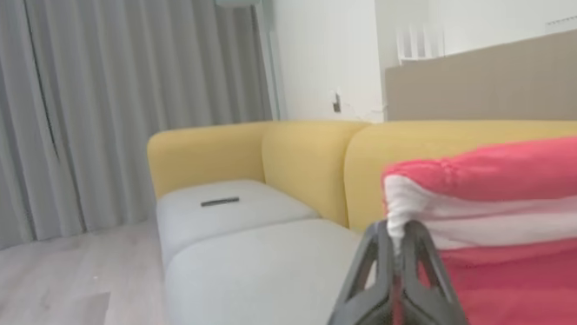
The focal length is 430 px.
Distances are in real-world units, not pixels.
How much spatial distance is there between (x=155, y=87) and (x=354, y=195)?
2.42 metres

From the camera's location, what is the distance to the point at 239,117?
368.2cm

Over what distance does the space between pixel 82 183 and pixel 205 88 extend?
1.11 metres

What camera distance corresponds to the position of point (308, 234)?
1324 millimetres

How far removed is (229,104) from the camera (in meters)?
3.66

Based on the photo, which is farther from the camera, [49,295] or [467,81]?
[49,295]

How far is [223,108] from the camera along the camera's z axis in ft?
11.96

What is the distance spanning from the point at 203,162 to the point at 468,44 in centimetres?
169.7

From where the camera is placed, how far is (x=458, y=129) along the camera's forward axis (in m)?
1.01

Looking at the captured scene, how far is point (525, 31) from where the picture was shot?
1346 millimetres

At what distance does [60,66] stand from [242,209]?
7.221 feet

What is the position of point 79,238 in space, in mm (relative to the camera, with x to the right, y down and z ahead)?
(-1382, 525, 3220)

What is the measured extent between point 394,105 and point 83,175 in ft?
8.17

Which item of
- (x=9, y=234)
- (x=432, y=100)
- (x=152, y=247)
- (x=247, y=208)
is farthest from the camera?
(x=9, y=234)

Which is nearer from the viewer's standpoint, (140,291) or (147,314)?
(147,314)

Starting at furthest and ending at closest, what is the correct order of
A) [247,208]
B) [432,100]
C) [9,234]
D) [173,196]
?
[9,234]
[173,196]
[247,208]
[432,100]

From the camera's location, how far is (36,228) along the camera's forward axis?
3.32m

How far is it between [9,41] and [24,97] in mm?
362

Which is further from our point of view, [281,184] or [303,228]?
[281,184]

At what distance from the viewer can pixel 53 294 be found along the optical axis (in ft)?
7.26

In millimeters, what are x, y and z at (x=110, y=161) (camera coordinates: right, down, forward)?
(-1250, 2, 3450)

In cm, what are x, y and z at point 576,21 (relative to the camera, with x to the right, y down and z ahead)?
(70.3, -36.0, 94.3)

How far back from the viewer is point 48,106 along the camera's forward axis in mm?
3321
